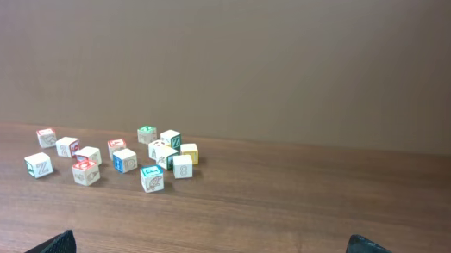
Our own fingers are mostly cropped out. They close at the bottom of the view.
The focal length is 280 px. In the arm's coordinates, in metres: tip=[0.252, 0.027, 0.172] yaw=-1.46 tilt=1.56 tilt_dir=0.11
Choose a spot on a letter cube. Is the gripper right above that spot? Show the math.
Letter cube: at (150, 172)
Where the gripper would land: below the picture
Gap right in the picture ~ -0.091 m
Gap up in the picture ~ 0.303 m
Picture right, in the arm's axes = (cos(yaw), sin(yaw)) = (cos(-1.46), sin(-1.46)) = (0.111, -0.994)
Picture up, in the arm's axes = (-sin(yaw), cos(yaw)) = (0.994, 0.111)
Move = gap right * picture right + gap up * picture up = -0.091 * (0.111, -0.994) + 0.303 * (0.994, 0.111) = (0.291, 0.124) m
Goal = tip + move = (0.252, 0.027) + (0.291, 0.124) = (0.543, 0.151) m
Distance to move = sqrt(0.291**2 + 0.124**2) = 0.316 m
Lined up (within 0.02 m)? 0.316 >= 0.02, so no
